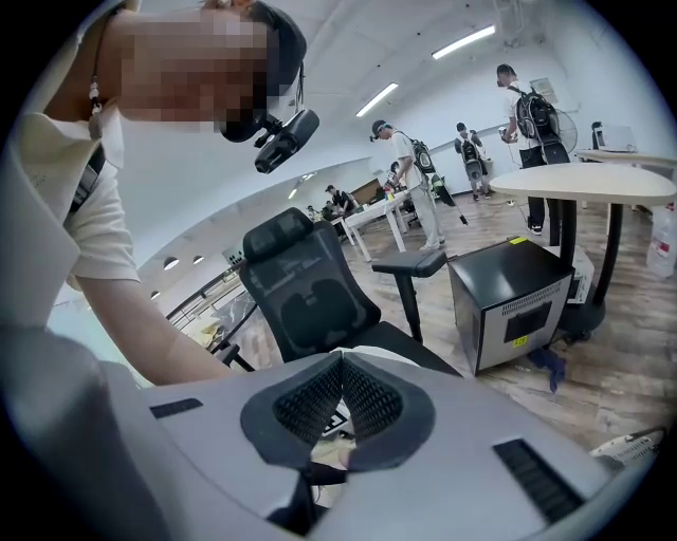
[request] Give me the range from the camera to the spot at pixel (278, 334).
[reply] 28.1 in, roughly.
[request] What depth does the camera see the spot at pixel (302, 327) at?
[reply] Somewhere near 27.8 in.
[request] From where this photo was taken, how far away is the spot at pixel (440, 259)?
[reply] Estimated at 13.1 in.
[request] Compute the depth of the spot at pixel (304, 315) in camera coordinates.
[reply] That's 28.0 in.
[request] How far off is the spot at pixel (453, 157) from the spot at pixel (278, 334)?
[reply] 231.1 in or so.
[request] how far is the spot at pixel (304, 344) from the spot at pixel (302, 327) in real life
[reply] 3.5 in
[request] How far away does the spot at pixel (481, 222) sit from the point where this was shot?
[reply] Roughly 78.9 in from the viewpoint.
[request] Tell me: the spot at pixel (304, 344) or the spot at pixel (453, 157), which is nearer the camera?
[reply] The nearer one is the spot at pixel (304, 344).
